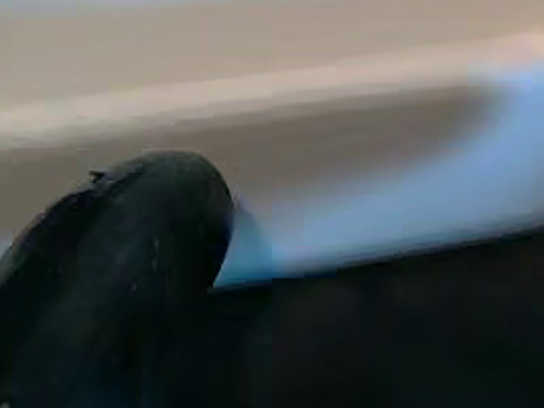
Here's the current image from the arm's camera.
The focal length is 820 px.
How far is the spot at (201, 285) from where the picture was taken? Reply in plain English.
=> The camera is separated from the spot at (201, 285) by 9.0 centimetres.
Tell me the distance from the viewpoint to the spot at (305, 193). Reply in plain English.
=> Looking through the camera, the spot at (305, 193) is about 11.9 centimetres away.
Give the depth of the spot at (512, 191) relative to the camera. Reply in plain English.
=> The distance between the lens and the spot at (512, 191) is 12.6 centimetres.
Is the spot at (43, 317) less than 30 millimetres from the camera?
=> No
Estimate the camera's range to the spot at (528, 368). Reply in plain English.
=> Along the camera's viewing axis, the spot at (528, 368) is 12.1 centimetres out.
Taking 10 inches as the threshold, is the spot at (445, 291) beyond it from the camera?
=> No
